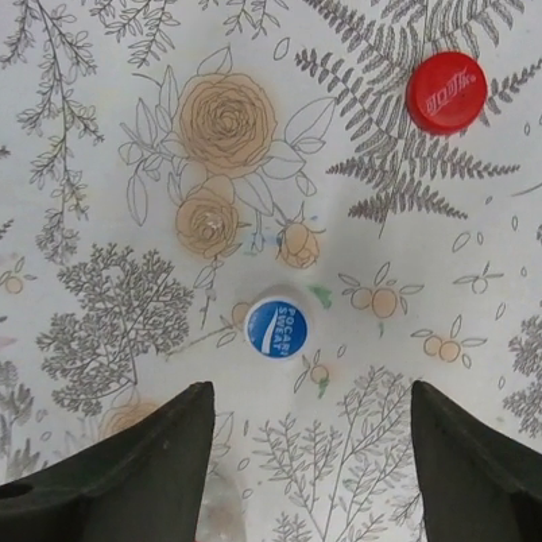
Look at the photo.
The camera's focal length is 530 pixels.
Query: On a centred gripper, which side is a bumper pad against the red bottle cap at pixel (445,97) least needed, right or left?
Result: left
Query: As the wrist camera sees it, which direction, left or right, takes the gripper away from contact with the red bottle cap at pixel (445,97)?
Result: left
